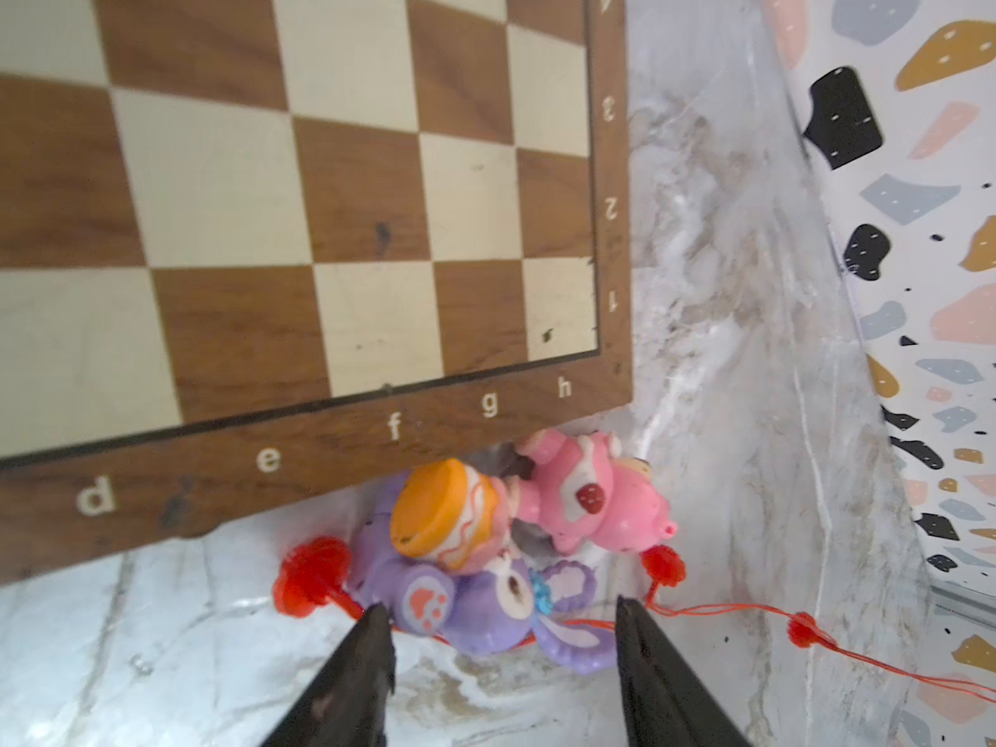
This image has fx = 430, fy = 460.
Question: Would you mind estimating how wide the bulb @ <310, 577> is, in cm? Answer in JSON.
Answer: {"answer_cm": 1.7}

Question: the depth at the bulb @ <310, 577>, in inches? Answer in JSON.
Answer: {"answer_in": 4.3}

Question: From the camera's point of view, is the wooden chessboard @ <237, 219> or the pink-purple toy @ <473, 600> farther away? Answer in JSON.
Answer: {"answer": "pink-purple toy"}

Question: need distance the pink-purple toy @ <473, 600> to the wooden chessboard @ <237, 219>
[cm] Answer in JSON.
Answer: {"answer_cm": 9.5}

